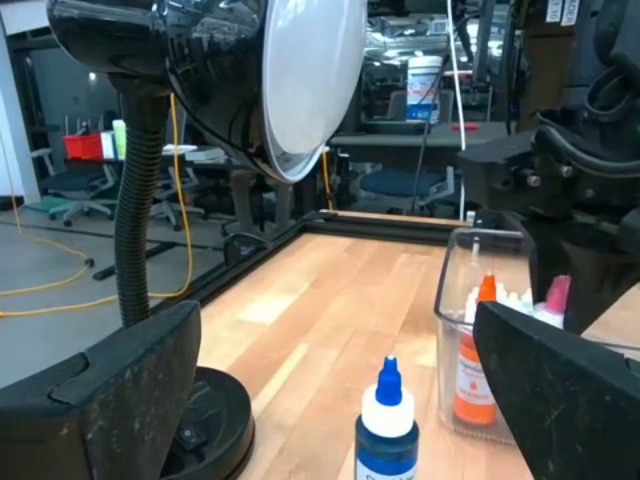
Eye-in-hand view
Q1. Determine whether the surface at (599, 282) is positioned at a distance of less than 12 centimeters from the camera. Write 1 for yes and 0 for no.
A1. 0

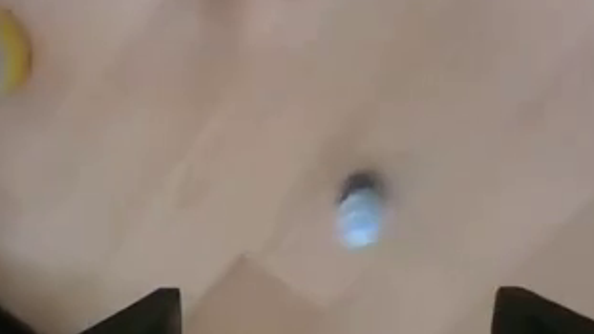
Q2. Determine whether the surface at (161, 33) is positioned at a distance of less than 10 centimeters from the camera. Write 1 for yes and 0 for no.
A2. 0

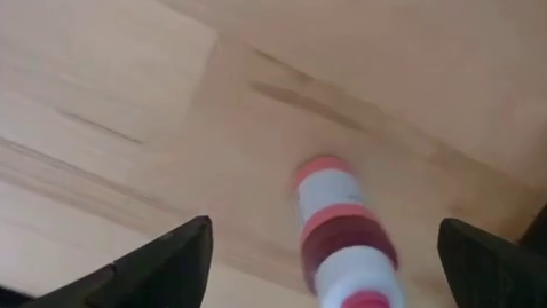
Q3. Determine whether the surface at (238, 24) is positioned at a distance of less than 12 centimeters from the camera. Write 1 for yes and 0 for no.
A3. 0

